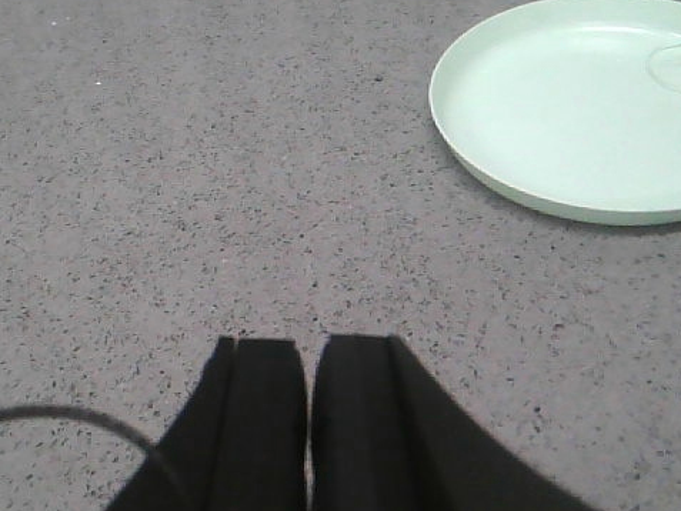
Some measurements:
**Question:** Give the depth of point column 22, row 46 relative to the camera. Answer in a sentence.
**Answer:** The camera sees point column 22, row 46 at a depth of 53.2 centimeters.

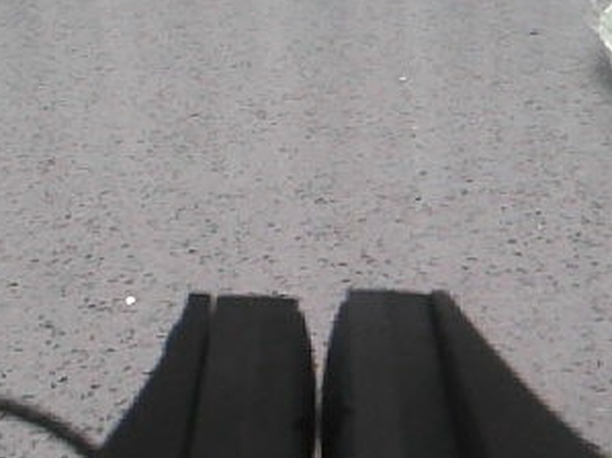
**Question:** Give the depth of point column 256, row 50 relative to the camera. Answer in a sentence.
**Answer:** The camera sees point column 256, row 50 at a depth of 50.3 centimeters.

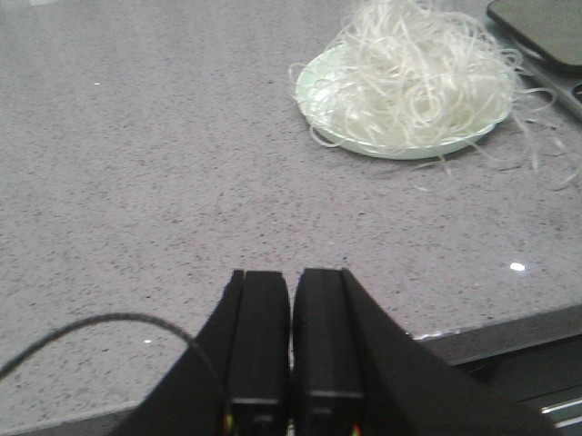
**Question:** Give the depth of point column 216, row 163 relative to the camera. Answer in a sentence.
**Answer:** The camera sees point column 216, row 163 at a depth of 38.6 centimeters.

